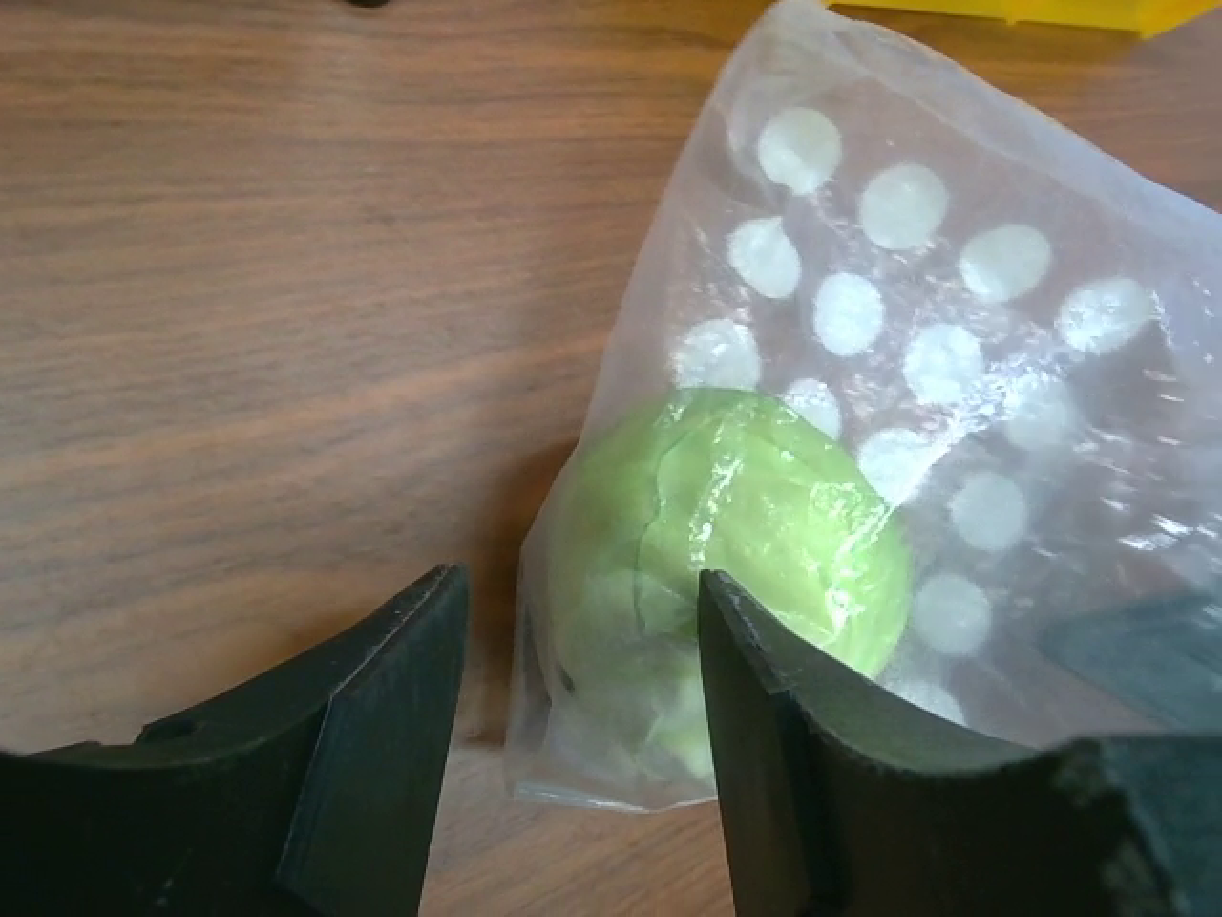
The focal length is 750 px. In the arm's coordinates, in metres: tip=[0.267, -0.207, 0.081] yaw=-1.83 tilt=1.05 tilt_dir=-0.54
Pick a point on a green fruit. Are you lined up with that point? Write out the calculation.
Green fruit: at (711, 478)
Where the gripper would land, going straight down: (557, 586)
Gap right in the picture ≈ 0.028 m
Gap up in the picture ≈ 0.023 m
Picture right, in the arm's axes = (cos(yaw), sin(yaw)) = (cos(-1.83), sin(-1.83)) = (-0.256, -0.967)
Picture up, in the arm's axes = (-sin(yaw), cos(yaw)) = (0.967, -0.256)
Move = gap right × picture right + gap up × picture up = 0.028 × (-0.256, -0.967) + 0.023 × (0.967, -0.256) = (0.015, -0.033) m
Target = tip + move = (0.267, -0.207) + (0.015, -0.033) = (0.282, -0.240) m
Distance to move = √(0.015² + (-0.033)²) = 0.036 m
Lined up (within 0.02 m)? 0.036 ≥ 0.02, so no
